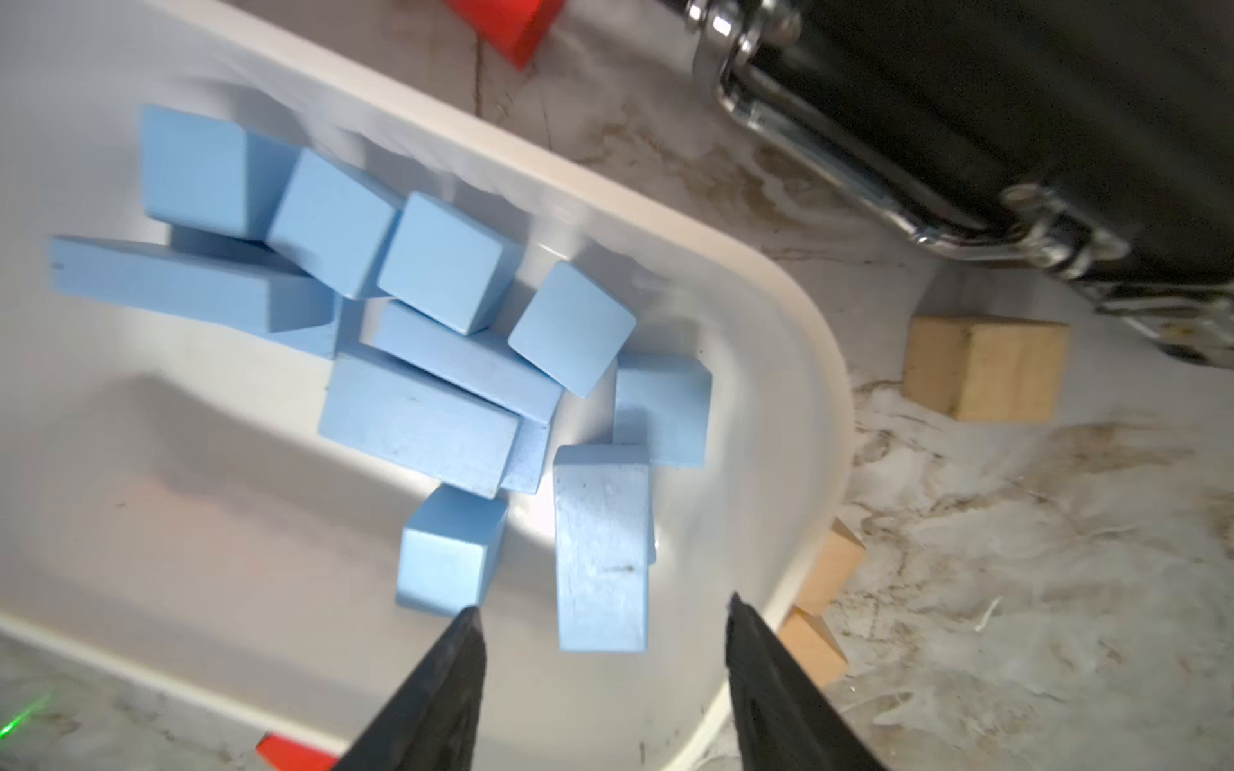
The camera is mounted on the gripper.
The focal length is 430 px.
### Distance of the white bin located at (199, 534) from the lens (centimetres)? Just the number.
15.7

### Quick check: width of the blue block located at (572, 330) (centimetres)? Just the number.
3.0

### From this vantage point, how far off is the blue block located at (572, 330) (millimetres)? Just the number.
133

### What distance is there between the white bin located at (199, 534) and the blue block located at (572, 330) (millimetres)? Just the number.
154

